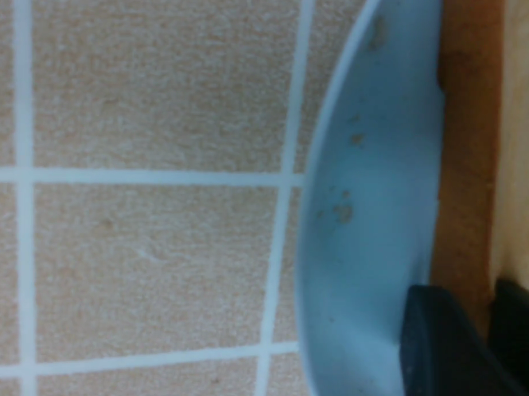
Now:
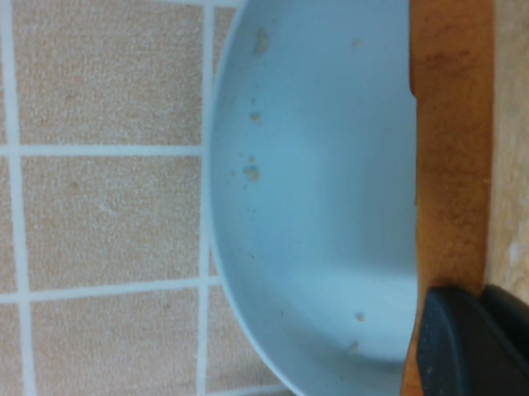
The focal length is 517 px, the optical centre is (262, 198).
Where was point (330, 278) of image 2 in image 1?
hidden
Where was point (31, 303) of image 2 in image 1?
[38, 378]
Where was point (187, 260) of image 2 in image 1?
[247, 322]
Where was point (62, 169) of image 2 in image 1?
[91, 202]
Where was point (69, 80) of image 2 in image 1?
[108, 78]
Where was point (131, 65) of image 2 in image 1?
[197, 60]
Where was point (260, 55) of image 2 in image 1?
[372, 55]
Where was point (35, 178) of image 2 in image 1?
[52, 213]
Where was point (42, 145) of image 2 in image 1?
[65, 168]
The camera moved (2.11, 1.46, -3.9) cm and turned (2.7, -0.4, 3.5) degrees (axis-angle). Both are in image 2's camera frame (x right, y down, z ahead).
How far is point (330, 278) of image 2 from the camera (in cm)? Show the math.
Match in image 1: hidden, so can't triangulate
Estimated depth ~ 16.6 cm
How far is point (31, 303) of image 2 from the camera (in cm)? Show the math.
Match in image 1: (38, 378)
Lens distortion: small
With the camera's turn undone = (38, 378) rotated by (-2.7, 0.4, -3.5) degrees = (51, 419)
Parallax in y = 419 - 303 = 116 px
Pixels from centre = 419 - 198 = 221 px
Depth = (focal length * move down - pixels from centre * move ahead) / parallax = (517 * 1.46 - 221 * (-3.9)) / 116 = (754.82 - (-861.9)) / 116 = 1616.72 / 116 = 13.9 cm
